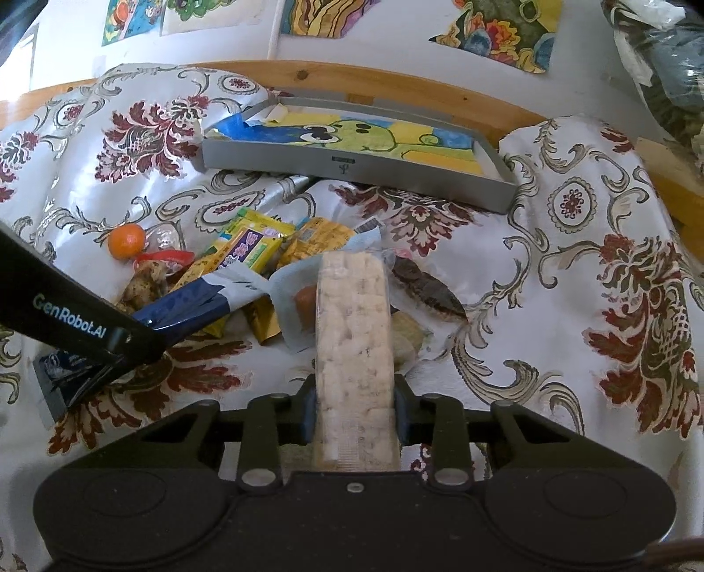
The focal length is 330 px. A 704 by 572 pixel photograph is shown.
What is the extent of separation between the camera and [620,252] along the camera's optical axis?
215 mm

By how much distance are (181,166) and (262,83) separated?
28.8 cm

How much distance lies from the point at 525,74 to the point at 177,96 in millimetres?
611

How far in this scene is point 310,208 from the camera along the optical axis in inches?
11.59

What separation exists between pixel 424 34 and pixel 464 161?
0.980 feet

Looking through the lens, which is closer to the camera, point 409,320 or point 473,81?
point 409,320

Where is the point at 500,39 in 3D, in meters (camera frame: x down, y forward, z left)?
(-0.501, 0.428, -0.273)

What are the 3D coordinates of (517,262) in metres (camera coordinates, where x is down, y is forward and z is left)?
(-0.037, 0.266, -0.143)

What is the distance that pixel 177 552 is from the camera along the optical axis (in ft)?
0.108

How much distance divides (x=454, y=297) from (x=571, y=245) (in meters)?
0.147

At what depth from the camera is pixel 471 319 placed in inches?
9.67

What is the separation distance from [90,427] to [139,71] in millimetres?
539

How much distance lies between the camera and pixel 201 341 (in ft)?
0.661

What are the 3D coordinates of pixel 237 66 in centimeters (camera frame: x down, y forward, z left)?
(-44.2, 46.7, 22.1)

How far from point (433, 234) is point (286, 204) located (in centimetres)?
13.9

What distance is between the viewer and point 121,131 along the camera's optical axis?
29.9 cm

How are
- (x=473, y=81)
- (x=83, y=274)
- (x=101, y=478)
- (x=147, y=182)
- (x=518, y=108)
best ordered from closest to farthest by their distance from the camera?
(x=101, y=478) → (x=83, y=274) → (x=147, y=182) → (x=518, y=108) → (x=473, y=81)

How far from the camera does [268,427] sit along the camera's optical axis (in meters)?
0.076

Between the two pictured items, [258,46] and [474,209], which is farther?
[258,46]

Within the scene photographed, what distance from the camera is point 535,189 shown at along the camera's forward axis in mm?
324

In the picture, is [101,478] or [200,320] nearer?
[101,478]

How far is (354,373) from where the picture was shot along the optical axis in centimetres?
12.6

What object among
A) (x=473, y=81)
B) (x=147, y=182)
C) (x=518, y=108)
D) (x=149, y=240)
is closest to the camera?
(x=149, y=240)
